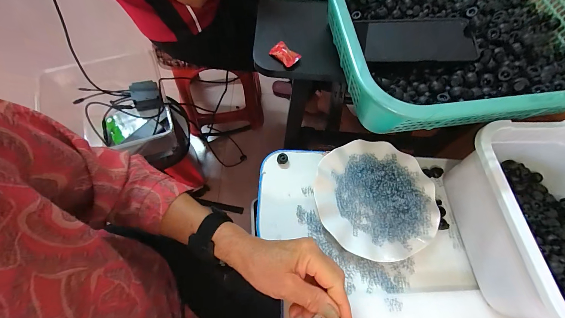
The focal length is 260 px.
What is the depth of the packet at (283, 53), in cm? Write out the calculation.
Edges: (273, 46), (295, 63)
True span ≈ 4.3 cm
Apparent span = √((295 − 273)² + (63 − 46)²) = 28 px
Distance = focal length × true span ÷ apparent span = 260 × 4.3 ÷ 28 = 39.9 cm
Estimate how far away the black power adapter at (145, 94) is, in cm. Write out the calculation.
Edges: (131, 98), (160, 93)
True span ≈ 8.9 cm
Apparent span = √((160 − 131)² + (98 − 93)²) = 29 px
Distance = focal length × true span ÷ apparent span = 260 × 8.9 ÷ 29 = 79.8 cm
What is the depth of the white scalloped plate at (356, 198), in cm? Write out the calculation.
Edges: (314, 200), (435, 200)
True span ≈ 18.7 cm
Apparent span = 435 − 314 = 121 px
Distance = focal length × true span ÷ apparent span = 260 × 18.7 ÷ 121 = 40.2 cm
